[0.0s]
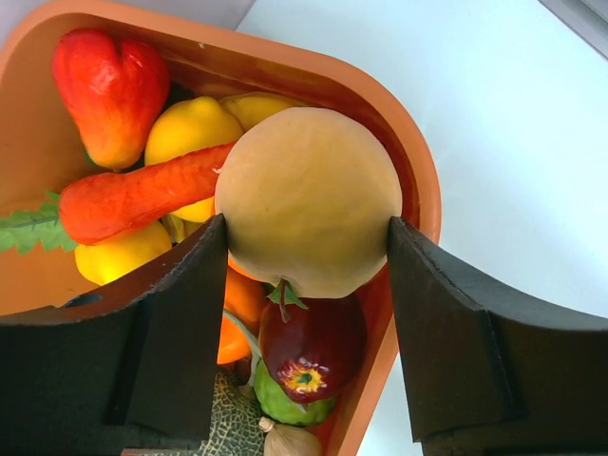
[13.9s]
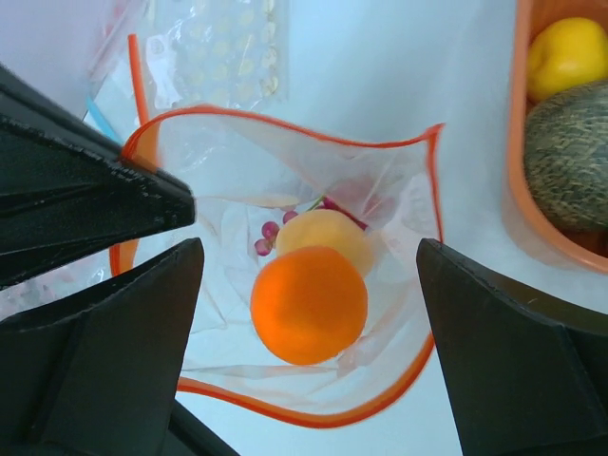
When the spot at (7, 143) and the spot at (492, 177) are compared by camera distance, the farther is the spot at (492, 177).
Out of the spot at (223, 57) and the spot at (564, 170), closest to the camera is the spot at (564, 170).
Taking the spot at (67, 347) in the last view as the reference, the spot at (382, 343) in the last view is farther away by 13.0 inches.
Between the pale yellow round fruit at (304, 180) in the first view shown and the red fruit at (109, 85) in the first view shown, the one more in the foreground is the pale yellow round fruit.
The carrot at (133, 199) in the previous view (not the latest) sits 7.9 inches from the camera.
